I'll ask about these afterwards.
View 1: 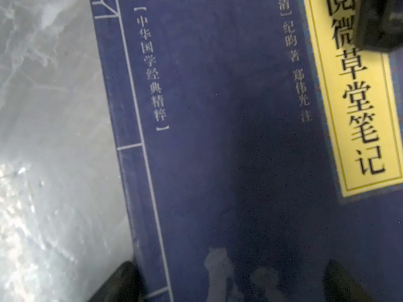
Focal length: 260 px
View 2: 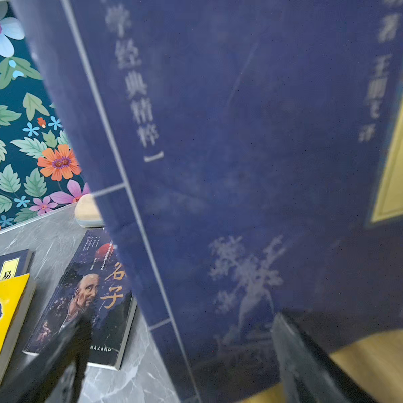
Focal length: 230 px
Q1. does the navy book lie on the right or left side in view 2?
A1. Left.

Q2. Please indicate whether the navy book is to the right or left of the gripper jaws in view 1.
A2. Right.

